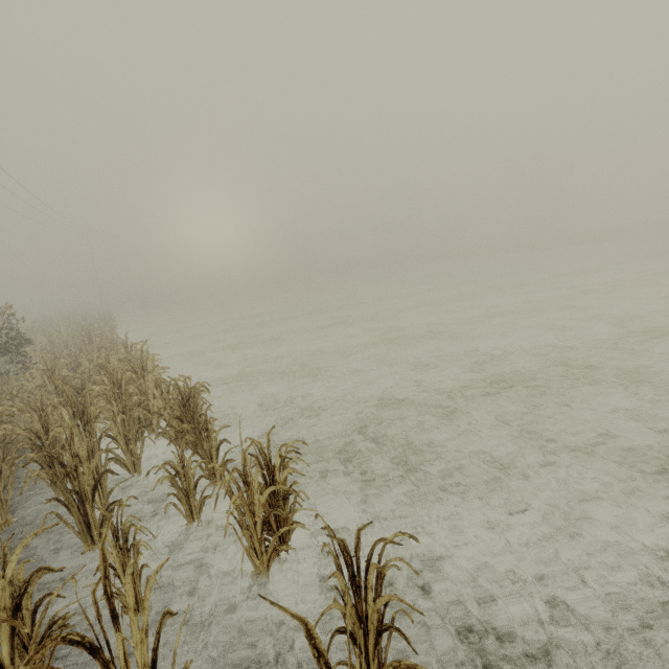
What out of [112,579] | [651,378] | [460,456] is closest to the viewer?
[112,579]

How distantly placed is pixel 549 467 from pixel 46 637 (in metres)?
5.77

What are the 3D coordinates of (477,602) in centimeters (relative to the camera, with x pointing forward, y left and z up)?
(305, -130, -245)

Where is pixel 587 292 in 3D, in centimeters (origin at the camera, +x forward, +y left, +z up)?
(1588, -1204, 201)

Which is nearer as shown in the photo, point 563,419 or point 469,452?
point 469,452

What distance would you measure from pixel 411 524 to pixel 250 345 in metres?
12.3

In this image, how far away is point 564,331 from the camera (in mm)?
10438

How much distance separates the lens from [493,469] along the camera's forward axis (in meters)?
4.76

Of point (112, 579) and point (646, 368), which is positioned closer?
point (112, 579)

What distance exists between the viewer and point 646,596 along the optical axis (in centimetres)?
291

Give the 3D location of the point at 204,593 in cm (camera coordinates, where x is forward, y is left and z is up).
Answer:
(350, 136, -271)

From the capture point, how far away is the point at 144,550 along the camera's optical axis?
418cm

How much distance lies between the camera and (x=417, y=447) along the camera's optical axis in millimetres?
5531

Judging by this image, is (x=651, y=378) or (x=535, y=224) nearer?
(x=651, y=378)

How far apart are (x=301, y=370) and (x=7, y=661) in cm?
824

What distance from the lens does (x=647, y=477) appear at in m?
4.22

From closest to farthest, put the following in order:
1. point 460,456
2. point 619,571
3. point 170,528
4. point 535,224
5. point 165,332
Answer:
point 619,571 < point 170,528 < point 460,456 < point 165,332 < point 535,224

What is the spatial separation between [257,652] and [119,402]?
16.6 feet

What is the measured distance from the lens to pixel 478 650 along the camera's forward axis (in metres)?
2.69

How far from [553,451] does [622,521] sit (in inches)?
53.0

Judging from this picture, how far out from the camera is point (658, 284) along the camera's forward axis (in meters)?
15.2
